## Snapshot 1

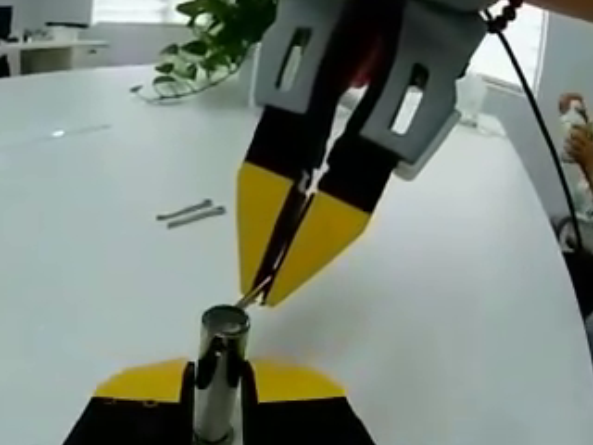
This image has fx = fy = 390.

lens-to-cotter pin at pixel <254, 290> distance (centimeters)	14
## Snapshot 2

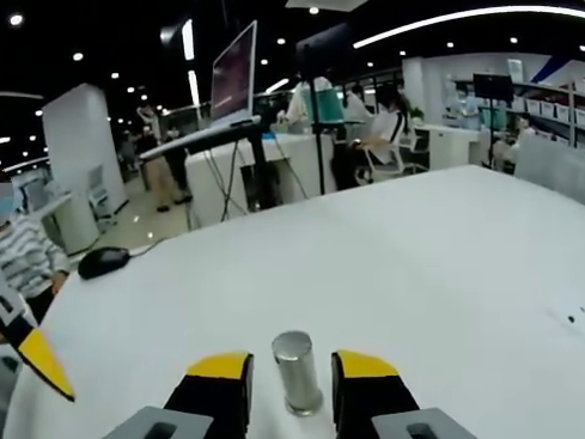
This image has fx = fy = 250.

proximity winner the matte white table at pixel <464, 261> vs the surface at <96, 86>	matte white table at pixel <464, 261>
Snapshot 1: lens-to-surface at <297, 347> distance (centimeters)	19
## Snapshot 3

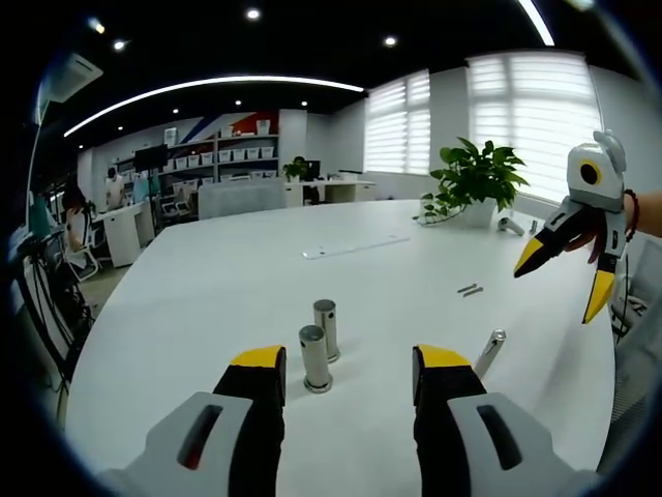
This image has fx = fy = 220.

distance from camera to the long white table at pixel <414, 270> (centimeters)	40
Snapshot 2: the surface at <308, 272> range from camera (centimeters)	28
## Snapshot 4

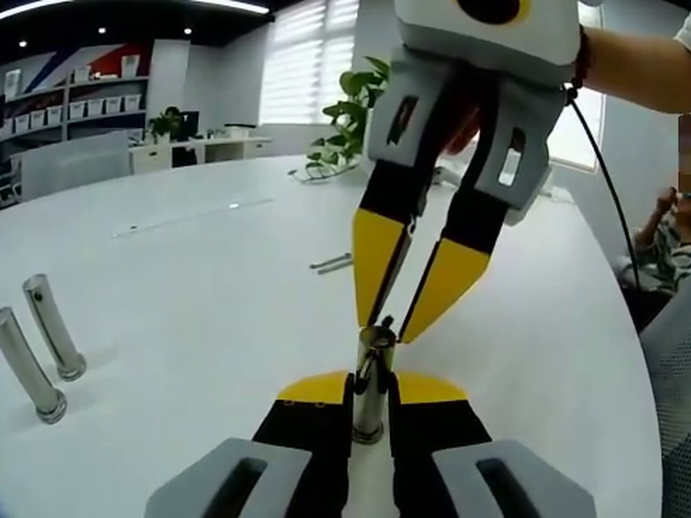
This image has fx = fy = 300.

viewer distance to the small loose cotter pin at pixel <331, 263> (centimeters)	30
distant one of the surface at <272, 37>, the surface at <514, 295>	surface at <272, 37>
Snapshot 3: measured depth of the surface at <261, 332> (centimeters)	23
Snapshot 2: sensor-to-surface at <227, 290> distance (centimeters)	27
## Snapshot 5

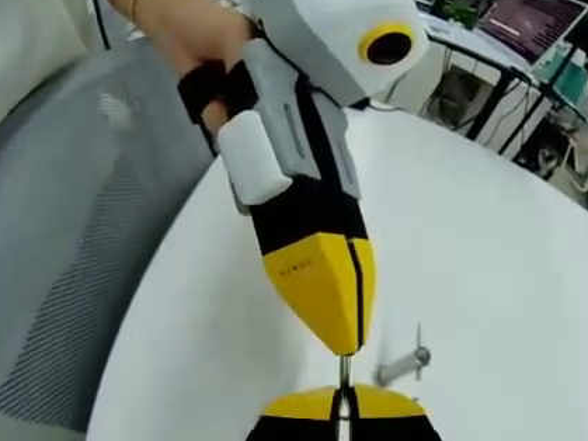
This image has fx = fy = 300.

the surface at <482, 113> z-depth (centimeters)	70
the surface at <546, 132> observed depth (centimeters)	152
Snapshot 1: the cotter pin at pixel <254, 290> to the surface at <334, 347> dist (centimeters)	8
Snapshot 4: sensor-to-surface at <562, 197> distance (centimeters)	99
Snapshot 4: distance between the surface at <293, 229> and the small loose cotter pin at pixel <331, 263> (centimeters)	11
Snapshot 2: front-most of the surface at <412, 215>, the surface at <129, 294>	surface at <129, 294>
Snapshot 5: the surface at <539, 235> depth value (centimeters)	36
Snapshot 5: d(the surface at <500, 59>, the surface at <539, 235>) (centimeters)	36
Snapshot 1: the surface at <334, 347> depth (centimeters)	19
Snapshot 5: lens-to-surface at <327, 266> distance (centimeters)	10
